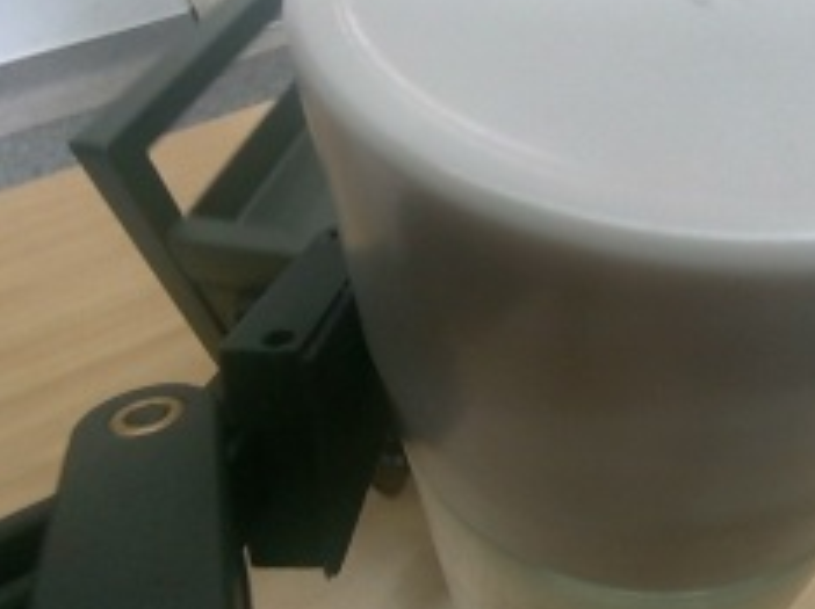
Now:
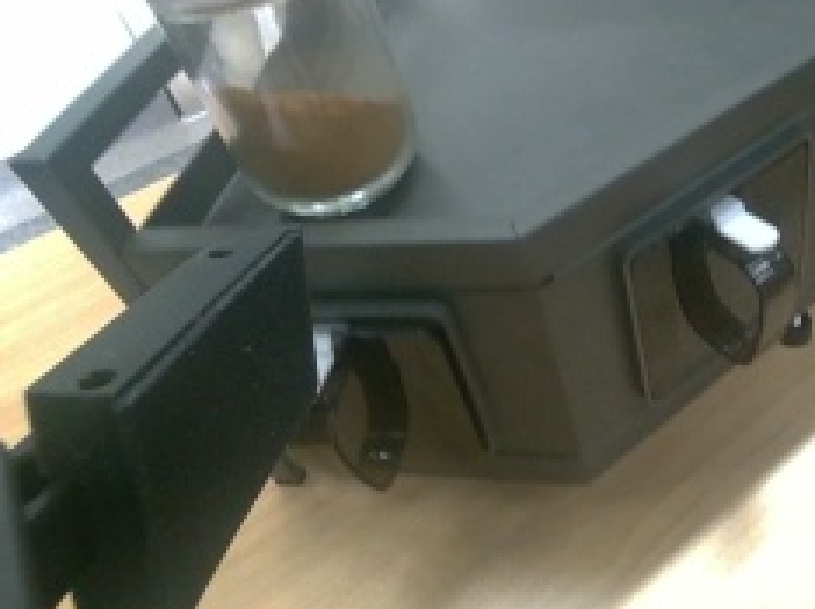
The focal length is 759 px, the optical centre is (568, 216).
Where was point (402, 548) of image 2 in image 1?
[400, 545]
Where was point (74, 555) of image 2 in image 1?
on the gripper
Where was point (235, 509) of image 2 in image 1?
on the gripper
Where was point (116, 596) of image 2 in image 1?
on the gripper
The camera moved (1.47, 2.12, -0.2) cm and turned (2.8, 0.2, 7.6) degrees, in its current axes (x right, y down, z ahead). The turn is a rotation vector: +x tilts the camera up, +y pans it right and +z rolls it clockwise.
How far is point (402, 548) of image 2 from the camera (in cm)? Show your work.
Same point in image 1: (400, 545)
Lens distortion: small
With the camera's turn undone = (400, 545) rotated by (-2.8, -0.2, -7.6) degrees = (442, 610)
Parallax in y = 610 - 548 = 62 px
Pixels from centre = 610 - 216 = 394 px
Depth = (focal length * move down - pixels from centre * move ahead) / parallax = (759 * 2.12 - 394 * (-0.2)) / 62 = (1609.08 - (-78.8)) / 62 = 1687.88 / 62 = 27.2 cm
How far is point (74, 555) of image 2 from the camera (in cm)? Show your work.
Same point in image 1: it moves with the camera, so can't triangulate
Estimated depth ~ 6.4 cm
